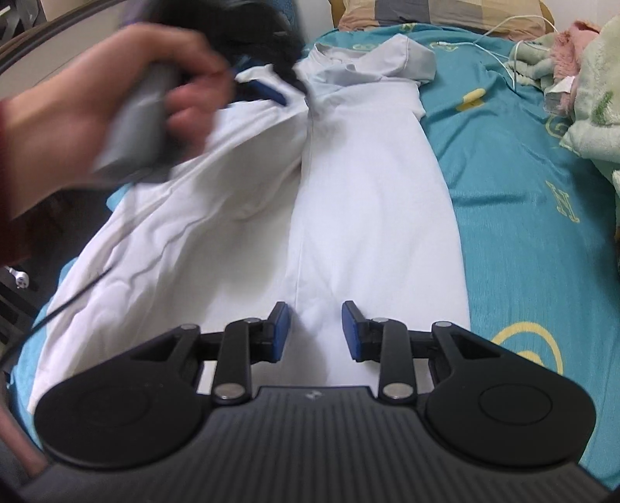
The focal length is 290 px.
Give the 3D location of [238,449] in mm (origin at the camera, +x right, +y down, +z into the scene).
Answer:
(-13, 36, 39)

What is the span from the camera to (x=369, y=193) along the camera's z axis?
212mm

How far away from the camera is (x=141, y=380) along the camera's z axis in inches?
2.05

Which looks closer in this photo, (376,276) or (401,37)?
(376,276)

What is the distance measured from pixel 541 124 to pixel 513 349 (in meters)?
0.395

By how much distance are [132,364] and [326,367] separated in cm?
11.1

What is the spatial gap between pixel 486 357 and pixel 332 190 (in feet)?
0.575

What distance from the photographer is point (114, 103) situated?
9.8 cm

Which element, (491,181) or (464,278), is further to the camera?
(491,181)

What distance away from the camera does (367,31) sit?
647 mm

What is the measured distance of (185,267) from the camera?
20.1 centimetres

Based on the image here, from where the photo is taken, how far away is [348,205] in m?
0.210

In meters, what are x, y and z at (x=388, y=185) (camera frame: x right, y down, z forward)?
(0.055, -0.041, 0.211)

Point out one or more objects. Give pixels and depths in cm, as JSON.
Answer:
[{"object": "teal sheet", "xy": [515, 201], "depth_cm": 21.5}]

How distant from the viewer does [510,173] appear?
239mm

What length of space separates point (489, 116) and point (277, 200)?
30.3 cm

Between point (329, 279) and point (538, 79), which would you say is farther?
point (538, 79)

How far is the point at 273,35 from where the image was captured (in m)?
0.177
